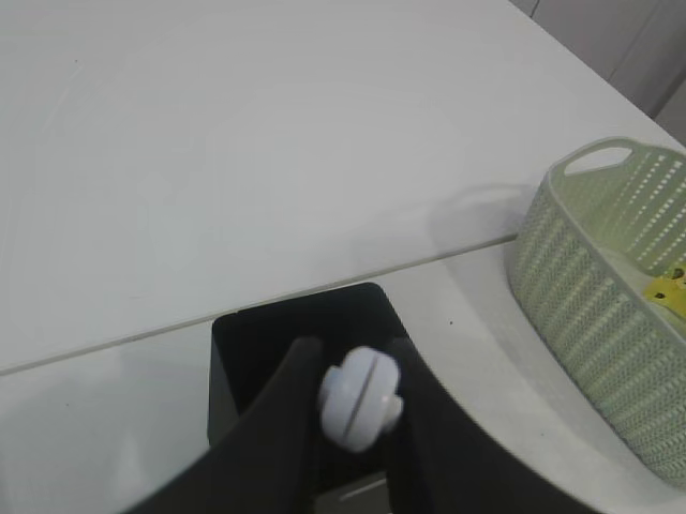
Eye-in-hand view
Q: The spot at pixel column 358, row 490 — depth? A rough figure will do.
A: 18cm
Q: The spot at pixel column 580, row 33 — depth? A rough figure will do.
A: 122cm
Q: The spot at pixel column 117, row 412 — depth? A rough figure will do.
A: 27cm
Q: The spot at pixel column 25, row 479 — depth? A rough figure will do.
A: 24cm
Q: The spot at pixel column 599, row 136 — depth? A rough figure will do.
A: 56cm
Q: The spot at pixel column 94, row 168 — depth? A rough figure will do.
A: 38cm
